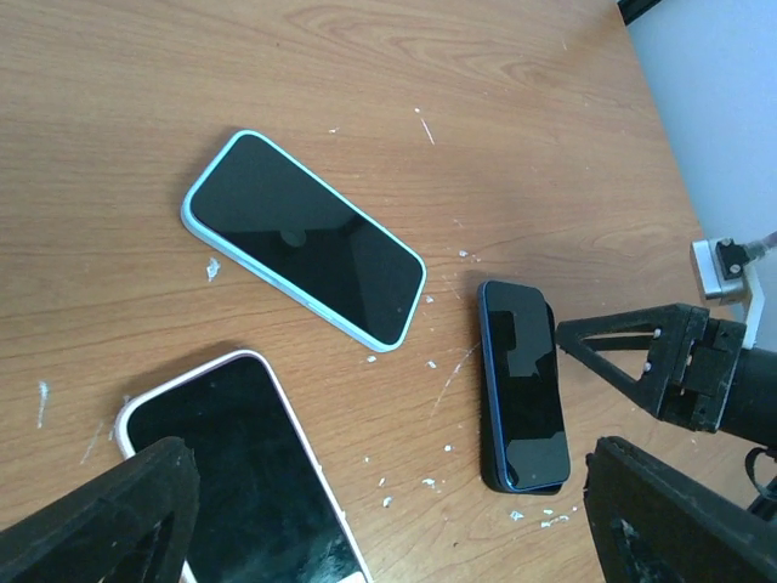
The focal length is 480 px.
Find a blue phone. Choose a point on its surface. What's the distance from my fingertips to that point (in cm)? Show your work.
Where the fingertips would meet: at (391, 466), depth ≈ 9.5 cm
Blue phone: at (527, 458), depth ≈ 32.5 cm
Ahead = object depth − fingertip depth = 32.5 − 9.5 = 23.0 cm
Right of the fingertips ≈ 9.7 cm
Down from the fingertips ≈ 7.9 cm
Distance = √(ahead² + right² + down²) = √(23.0² + 9.7² + 7.9²) = 26.2 cm
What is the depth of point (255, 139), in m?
0.279
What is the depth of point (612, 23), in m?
0.688
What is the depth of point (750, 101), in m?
0.641
